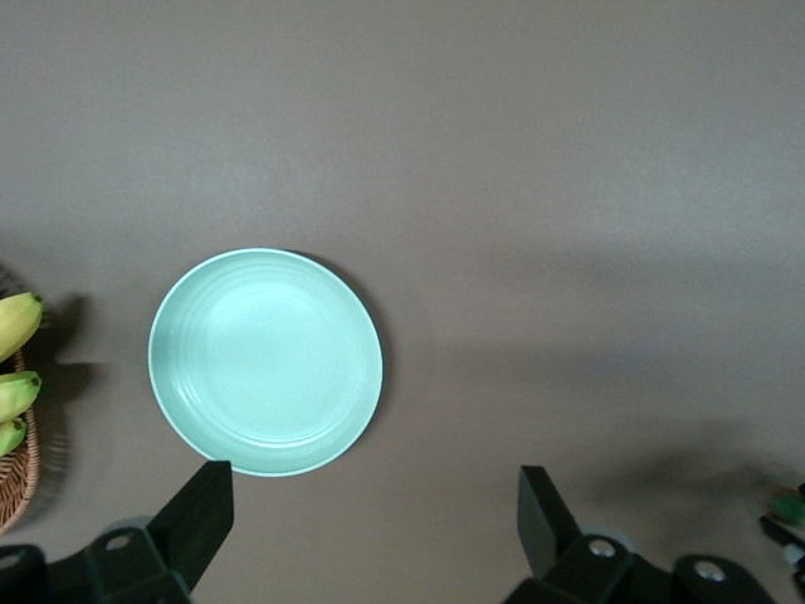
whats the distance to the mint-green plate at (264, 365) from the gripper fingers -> About 0.290 metres.
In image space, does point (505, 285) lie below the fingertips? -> No.
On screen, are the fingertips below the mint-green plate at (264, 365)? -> Yes.
